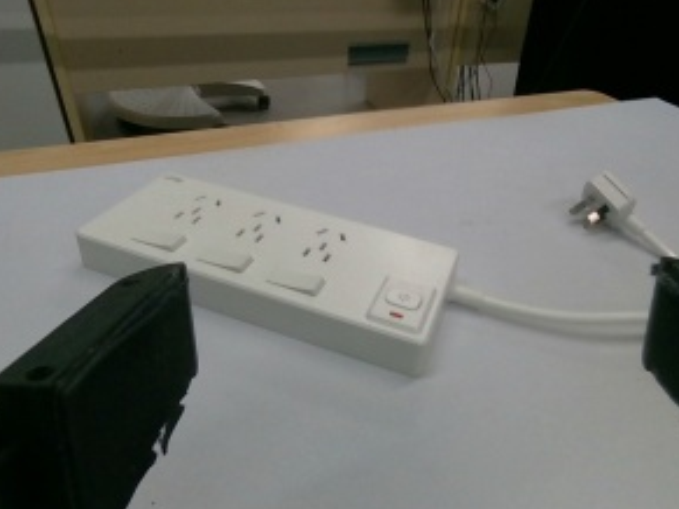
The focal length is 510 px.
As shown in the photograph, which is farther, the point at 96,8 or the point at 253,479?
the point at 96,8

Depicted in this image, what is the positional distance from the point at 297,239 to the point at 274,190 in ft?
0.354

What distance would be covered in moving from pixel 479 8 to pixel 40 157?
5.030 ft

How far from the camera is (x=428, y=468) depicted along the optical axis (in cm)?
21.9

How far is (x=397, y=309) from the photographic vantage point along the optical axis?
26.2 cm

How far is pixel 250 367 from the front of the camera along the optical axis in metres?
0.261

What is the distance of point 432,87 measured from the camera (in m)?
1.788

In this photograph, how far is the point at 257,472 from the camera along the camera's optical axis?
0.706 ft

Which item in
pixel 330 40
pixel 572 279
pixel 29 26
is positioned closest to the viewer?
pixel 572 279

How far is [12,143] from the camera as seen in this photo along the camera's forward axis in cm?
132.2

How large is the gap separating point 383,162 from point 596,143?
9.40 inches

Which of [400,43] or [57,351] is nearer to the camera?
[57,351]

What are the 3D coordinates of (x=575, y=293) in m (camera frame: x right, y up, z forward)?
(0.152, -0.025, 0.318)

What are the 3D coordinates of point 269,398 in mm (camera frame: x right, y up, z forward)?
(-33, -69, 246)

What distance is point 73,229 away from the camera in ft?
1.138

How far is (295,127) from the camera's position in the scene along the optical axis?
0.555m

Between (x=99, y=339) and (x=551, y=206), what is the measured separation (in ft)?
1.297

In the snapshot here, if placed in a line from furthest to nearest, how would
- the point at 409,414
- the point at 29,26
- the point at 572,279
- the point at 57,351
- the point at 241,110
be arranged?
the point at 241,110 → the point at 29,26 → the point at 572,279 → the point at 409,414 → the point at 57,351

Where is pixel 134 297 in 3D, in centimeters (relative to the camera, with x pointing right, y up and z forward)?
(-3.2, -0.7, 8.1)

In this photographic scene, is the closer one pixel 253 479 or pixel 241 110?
pixel 253 479

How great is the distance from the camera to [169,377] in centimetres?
8.4

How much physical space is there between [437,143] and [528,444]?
12.93 inches

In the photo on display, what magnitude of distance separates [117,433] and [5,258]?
30.5 cm
